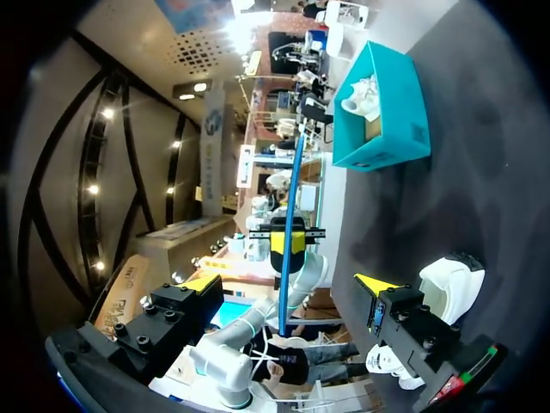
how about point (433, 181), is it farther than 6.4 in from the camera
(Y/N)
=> Y
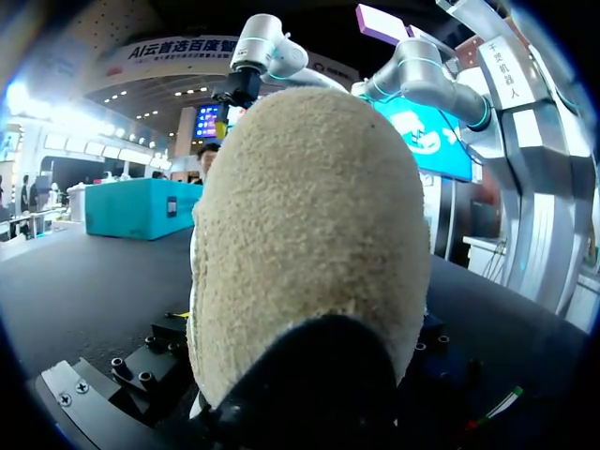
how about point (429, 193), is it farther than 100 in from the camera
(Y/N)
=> N
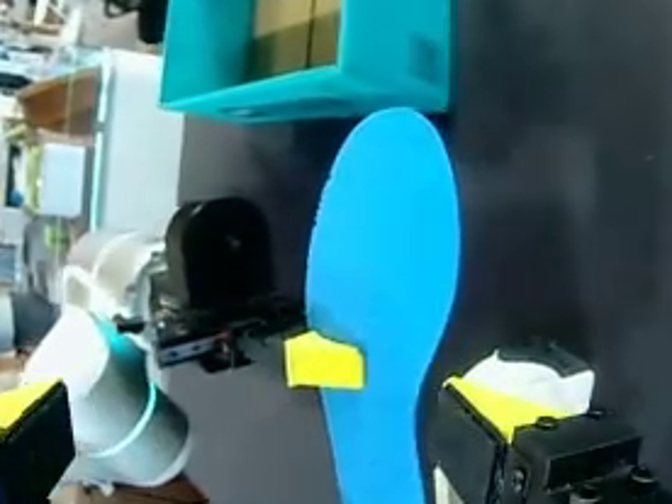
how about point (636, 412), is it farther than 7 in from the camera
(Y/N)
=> Y
